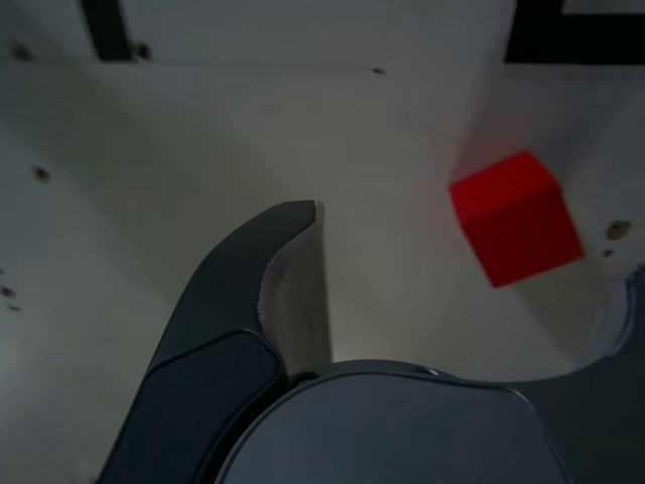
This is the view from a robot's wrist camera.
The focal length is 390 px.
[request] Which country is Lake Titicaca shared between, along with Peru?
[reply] Lake Titicaca is shared between Peru and Bolivia.
[request] Where along the depth axis is the spot at (627,207), counting from the camera? Tell me briefly.
[reply] It's 194 millimeters away.
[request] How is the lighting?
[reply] Quite dim
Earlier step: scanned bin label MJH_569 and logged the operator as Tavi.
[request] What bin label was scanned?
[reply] MJH_569
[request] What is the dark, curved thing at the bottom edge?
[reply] Part of the gripper
[request] Quick check: how far is the spot at (306,73) from the red cube located at (516,216)? Tell me briefly.
[reply] The distance is about 113 millimeters.
[request] camera to the red cube located at (516,216) distance pls
Answer in a sentence.
[reply] The camera is 164 millimeters from the red cube located at (516,216).
[request] Say the depth of the spot at (382,377). Tell me briefly.
[reply] That's 61 millimeters.
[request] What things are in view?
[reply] A red cube, dark gripper jaws and black markings on a pale, spotted surface.
